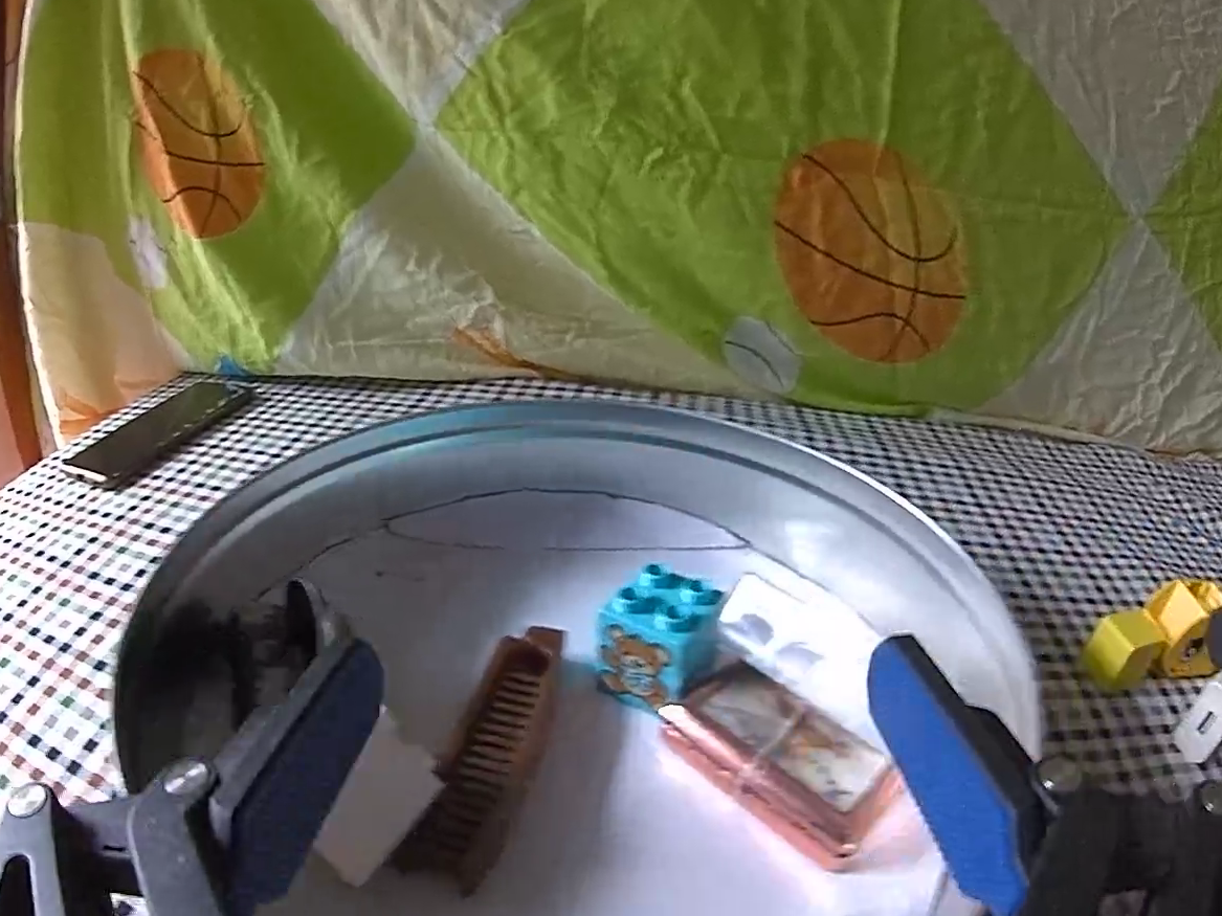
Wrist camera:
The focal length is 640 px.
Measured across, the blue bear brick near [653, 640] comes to 1.5 inches.
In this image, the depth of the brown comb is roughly 6.9 inches.
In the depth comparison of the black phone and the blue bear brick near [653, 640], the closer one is the blue bear brick.
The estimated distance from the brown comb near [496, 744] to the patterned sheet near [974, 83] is 18.8 inches.
